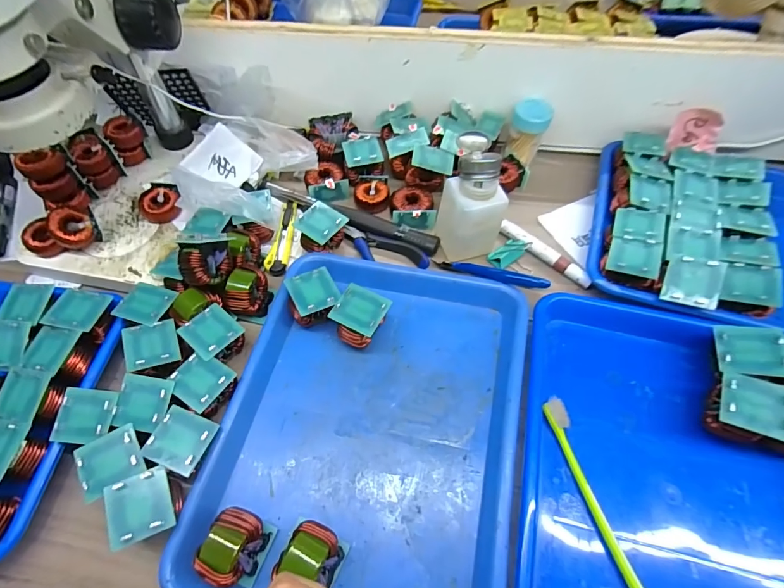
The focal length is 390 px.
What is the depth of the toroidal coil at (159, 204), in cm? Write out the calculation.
Opposite edges: (138, 209), (181, 210)
True size across the line of sight: about 5.0 cm
Apparent size = sqrt((181 - 138)^2 + (210 - 209)^2) = 43 px
Distance = focal length * true size / apparent size = 390 * 5.0 / 43 = 45.3 cm
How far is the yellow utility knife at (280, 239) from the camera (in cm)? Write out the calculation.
Opposite edges: (297, 205), (271, 275)
True size across the line of sight: about 8.9 cm
Apparent size = sqrt((297 - 271)^2 + (275 - 205)^2) = 75 px
Distance = focal length * true size / apparent size = 390 * 8.9 / 75 = 46.3 cm
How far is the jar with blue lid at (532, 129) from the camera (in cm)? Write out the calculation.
Opposite edges: (540, 98), (511, 156)
True size across the line of sight: about 8.1 cm
Apparent size = sqrt((540 - 511)^2 + (156 - 98)^2) = 65 px
Distance = focal length * true size / apparent size = 390 * 8.1 / 65 = 48.6 cm
